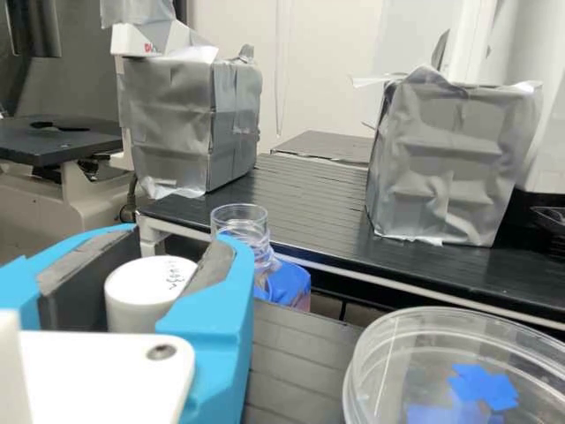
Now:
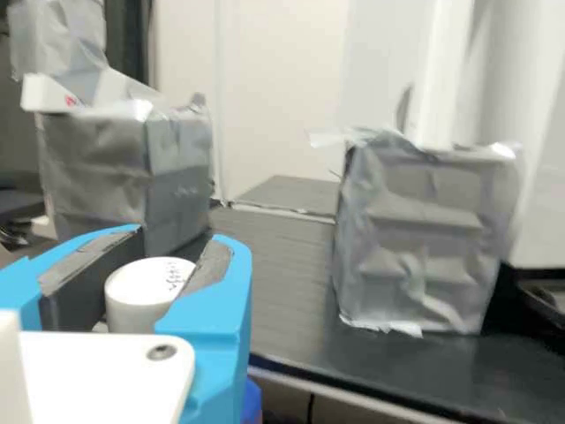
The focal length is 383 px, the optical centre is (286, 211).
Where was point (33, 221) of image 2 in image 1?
[111, 155]
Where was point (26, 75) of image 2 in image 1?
[114, 23]
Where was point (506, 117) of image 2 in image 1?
[531, 59]
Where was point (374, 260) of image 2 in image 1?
[406, 182]
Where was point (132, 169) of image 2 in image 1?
[201, 106]
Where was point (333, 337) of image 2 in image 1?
[368, 243]
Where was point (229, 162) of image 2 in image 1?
[262, 121]
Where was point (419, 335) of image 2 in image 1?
[440, 244]
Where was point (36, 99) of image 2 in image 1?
[122, 45]
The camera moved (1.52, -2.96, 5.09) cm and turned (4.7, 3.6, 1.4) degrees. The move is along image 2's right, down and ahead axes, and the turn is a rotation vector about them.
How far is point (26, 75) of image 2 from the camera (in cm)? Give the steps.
Same point in image 1: (114, 23)
Lens distortion: small
Without the rotation = (114, 23) rotated by (-4.7, -3.6, -1.4) degrees = (87, 60)
Parallax in x = 87 − 26 = 61 px
Pixels from centre = 87 − 286 = -199 px
Depth = (focal length × move right − pixels from centre × move ahead) ÷ parallax = (383 × 1.52 − (-199) × 5.09) ÷ 61 = (582.16 − (-1012.91)) ÷ 61 = 1595.07 ÷ 61 = 26.1 cm
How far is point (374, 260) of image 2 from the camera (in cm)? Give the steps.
Same point in image 1: (406, 182)
Lens distortion: small
Without the rotation = (406, 182) rotated by (-4.7, -3.6, -1.4) degrees = (379, 211)
Parallax in y = 211 − 260 = -49 px
Pixels from centre = 211 − 211 = 0 px
Depth = (focal length × move down − pixels from centre × move ahead) ÷ parallax = (383 × (-2.96) − 0 × 5.09) ÷ (-49) = (-1133.68 − 0) ÷ (-49) = -1133.68 ÷ (-49) = 23.1 cm
